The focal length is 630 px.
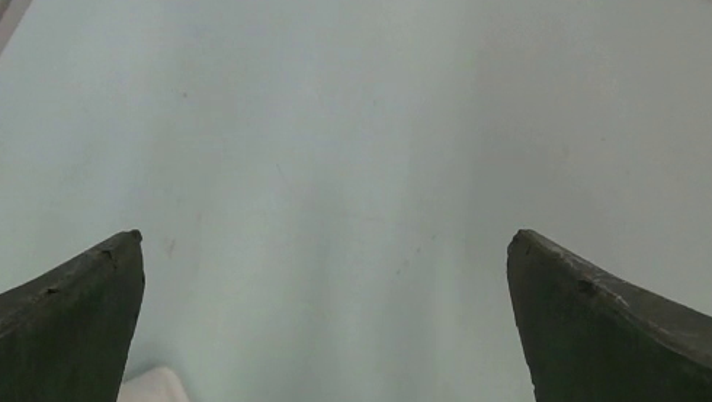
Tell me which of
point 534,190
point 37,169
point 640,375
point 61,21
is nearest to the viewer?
point 640,375

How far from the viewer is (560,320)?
117mm

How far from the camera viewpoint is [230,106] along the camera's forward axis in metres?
0.50

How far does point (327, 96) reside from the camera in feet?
1.75

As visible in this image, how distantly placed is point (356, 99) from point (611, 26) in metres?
0.32

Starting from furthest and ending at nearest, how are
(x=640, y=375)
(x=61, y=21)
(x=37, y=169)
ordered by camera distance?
(x=61, y=21), (x=37, y=169), (x=640, y=375)

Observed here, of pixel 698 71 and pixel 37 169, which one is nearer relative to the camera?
pixel 37 169

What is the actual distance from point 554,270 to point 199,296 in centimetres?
35.6

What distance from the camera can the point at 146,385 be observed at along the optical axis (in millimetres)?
397

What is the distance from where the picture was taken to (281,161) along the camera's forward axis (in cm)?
49.7

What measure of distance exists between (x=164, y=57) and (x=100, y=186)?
4.89 inches

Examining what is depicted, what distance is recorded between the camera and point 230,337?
43.6 centimetres

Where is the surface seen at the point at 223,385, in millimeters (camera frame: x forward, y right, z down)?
(423, -90, 123)

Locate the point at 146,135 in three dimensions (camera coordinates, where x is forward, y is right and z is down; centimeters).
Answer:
(47.3, -16.2, -5.1)

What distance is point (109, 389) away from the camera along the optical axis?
0.424 feet

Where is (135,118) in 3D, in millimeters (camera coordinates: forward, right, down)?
(476, -171, -65)

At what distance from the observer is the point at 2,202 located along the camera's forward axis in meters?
0.42

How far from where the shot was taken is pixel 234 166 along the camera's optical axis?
19.07 inches

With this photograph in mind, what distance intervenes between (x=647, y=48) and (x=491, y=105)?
220 millimetres

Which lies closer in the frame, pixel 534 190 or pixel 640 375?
pixel 640 375

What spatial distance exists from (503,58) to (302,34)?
0.652 feet

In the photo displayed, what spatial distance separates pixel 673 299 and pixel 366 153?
295 mm
